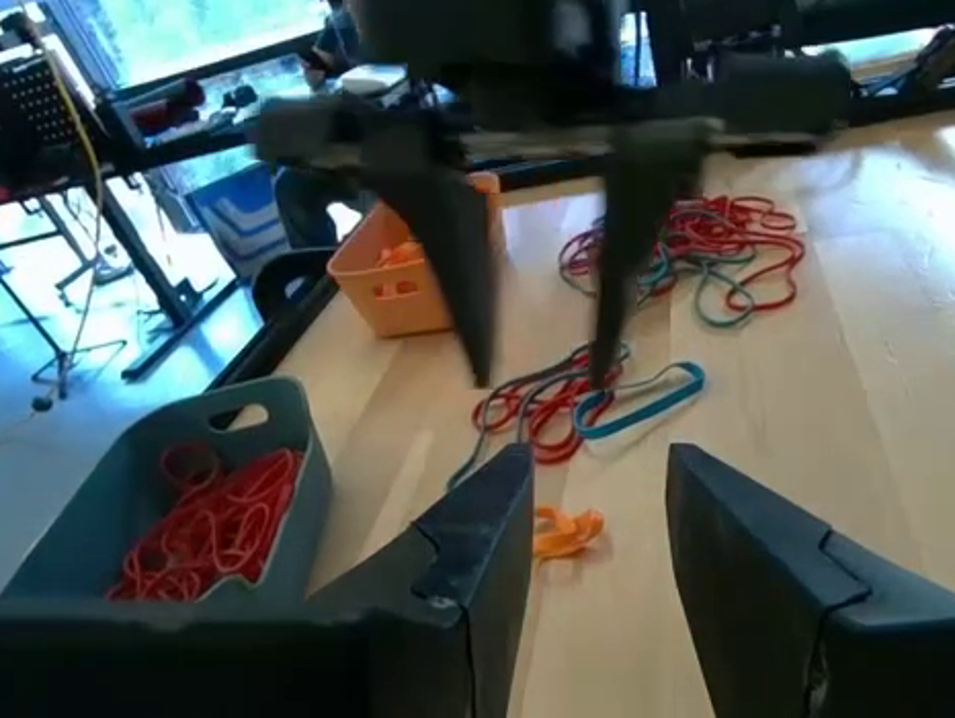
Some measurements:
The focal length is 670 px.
Compared with the orange basket at x=396, y=296, the slate blue basket at x=121, y=501 sits to the left in the photo.
In this shot, the vertical image direction of the orange basket at x=396, y=296 with respect to the slate blue basket at x=121, y=501 is up.
